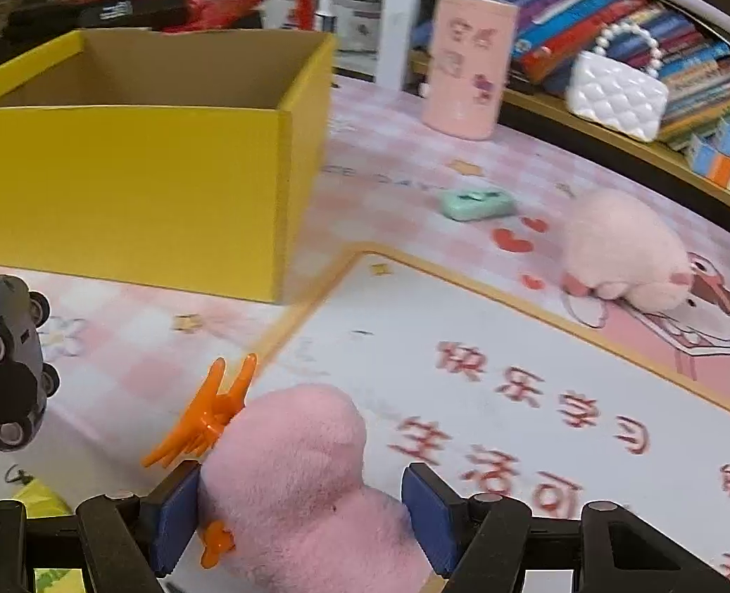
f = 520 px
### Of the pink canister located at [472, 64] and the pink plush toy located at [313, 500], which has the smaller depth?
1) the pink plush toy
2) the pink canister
1)

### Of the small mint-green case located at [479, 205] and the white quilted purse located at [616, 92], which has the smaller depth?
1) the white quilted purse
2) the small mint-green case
2)

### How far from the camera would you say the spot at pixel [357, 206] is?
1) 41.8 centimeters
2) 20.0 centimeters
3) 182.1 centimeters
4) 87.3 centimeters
1)

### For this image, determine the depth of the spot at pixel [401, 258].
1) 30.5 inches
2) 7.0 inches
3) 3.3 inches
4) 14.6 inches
4)

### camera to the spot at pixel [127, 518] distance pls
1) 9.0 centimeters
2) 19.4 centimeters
1)

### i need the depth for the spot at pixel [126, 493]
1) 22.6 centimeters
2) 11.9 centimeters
1)

